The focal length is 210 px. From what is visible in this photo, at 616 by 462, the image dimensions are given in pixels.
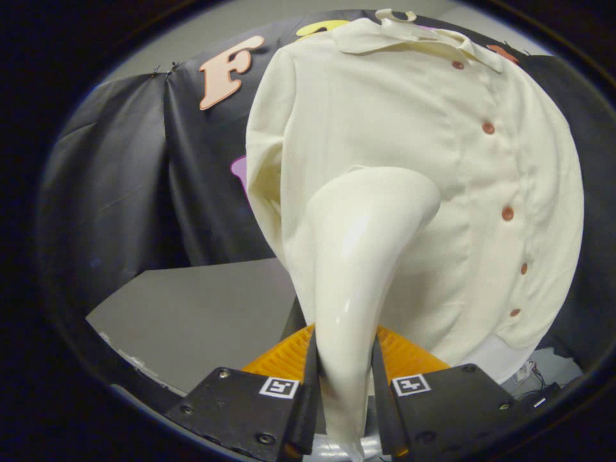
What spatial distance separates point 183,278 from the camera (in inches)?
14.57

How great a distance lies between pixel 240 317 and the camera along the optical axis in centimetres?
21.2

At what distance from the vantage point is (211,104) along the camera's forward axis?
1.576 ft

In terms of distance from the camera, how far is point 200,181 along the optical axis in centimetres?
59.2

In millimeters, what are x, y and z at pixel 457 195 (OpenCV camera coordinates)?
(132, -39, 153)

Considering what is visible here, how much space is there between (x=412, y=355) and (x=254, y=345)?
0.142 metres

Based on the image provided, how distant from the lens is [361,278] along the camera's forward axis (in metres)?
0.108

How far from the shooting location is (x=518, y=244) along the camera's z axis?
0.145 meters

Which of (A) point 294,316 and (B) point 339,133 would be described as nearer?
(B) point 339,133

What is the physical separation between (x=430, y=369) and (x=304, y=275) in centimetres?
15.2

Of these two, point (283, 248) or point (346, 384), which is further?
point (283, 248)

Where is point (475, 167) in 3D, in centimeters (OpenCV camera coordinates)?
(15.0, -7.1, 14.1)

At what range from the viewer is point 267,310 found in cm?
21.9

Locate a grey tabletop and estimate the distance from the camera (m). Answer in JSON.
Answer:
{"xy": [202, 321], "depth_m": 0.215}

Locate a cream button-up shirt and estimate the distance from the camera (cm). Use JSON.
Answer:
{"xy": [420, 115], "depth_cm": 14.4}

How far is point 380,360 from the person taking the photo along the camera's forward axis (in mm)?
79

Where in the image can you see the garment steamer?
(356,256)

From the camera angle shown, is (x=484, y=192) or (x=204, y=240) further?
(x=204, y=240)

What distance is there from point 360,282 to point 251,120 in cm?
20.9

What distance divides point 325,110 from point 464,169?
145mm
